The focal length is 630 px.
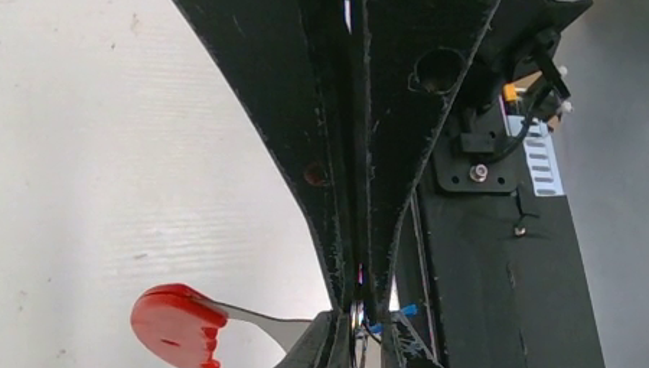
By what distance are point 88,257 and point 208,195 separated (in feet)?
0.28

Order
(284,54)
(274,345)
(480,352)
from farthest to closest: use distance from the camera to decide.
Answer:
1. (480,352)
2. (274,345)
3. (284,54)

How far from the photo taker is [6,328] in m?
0.37

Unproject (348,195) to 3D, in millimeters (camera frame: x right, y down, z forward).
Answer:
(5, 2, 125)

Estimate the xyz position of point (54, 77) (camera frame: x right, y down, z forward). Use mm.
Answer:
(-179, -70, 439)

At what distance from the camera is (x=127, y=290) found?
392 millimetres

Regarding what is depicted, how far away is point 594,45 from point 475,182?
215 mm

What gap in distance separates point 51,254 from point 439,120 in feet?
1.12

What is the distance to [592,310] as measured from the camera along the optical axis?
0.46m

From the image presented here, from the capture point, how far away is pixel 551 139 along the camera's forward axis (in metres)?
0.52

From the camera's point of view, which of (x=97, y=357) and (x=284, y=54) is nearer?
(x=284, y=54)

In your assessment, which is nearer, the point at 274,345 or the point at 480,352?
the point at 274,345

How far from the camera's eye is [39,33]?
1.476ft

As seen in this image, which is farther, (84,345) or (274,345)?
(274,345)

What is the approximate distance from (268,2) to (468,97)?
42.2cm

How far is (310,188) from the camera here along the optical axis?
0.404 ft

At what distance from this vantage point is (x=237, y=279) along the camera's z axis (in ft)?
1.35

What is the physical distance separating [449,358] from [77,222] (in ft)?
0.85

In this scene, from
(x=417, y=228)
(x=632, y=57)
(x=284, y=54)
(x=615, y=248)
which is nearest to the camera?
(x=284, y=54)

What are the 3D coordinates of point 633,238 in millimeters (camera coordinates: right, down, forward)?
(260, 45, 505)

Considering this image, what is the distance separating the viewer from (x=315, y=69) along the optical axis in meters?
0.10

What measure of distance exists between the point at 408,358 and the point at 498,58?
390 mm

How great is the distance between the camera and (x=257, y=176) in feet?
1.46
